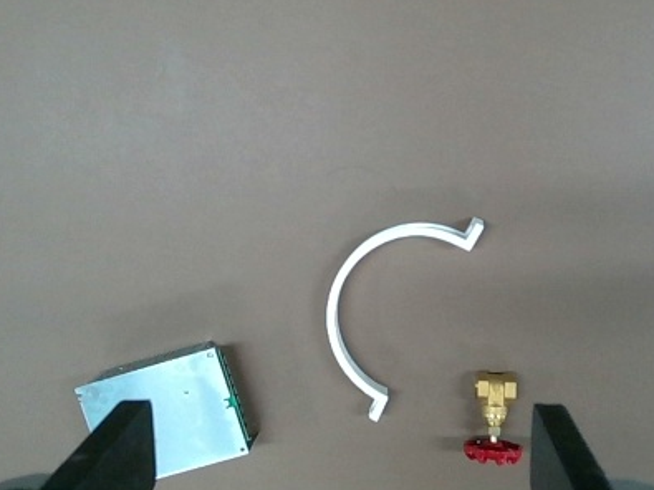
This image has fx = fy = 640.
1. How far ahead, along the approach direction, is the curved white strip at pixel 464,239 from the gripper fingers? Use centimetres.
approximately 38.7 centimetres
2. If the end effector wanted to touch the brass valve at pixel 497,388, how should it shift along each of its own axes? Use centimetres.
10.9 centimetres to the right / 14.0 centimetres down / 38.3 centimetres forward
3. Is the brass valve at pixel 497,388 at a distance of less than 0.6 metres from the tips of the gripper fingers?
yes
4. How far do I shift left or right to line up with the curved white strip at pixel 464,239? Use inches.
3.1 inches to the right
